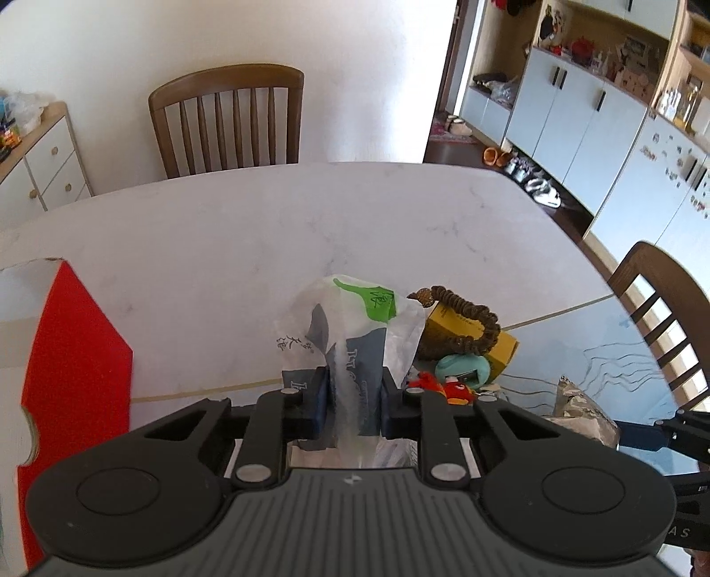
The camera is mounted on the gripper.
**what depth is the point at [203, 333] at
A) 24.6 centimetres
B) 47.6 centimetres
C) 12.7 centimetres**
A)

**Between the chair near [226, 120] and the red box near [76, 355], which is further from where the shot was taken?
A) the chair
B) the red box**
A)

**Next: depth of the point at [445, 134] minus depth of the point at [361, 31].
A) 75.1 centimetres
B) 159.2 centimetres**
B)

